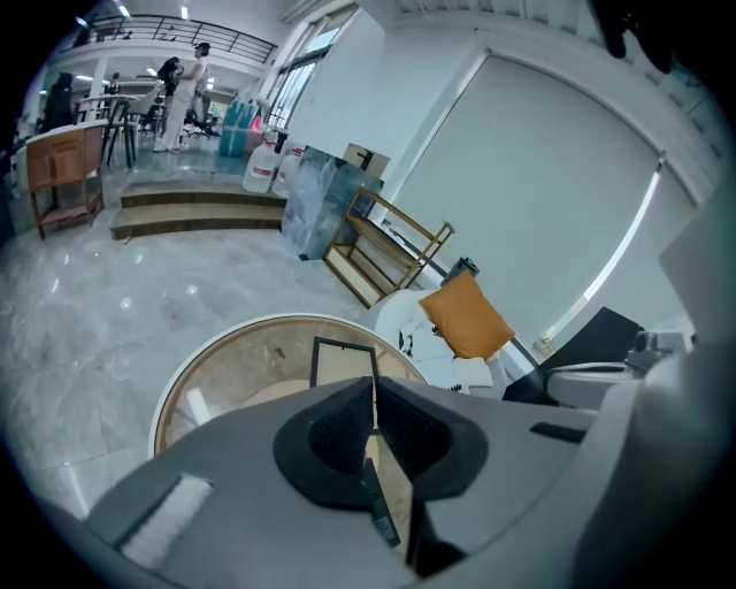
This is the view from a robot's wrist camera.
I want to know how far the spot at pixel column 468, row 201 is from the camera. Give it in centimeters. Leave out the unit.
117.2
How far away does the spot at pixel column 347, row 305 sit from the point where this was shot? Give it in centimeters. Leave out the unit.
121.3
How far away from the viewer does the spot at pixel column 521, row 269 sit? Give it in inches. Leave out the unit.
41.2
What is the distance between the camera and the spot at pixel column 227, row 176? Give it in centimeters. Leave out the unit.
127.4
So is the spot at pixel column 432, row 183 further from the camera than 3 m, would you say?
no
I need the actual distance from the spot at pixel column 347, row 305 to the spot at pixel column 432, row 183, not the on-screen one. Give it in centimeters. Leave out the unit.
124.4
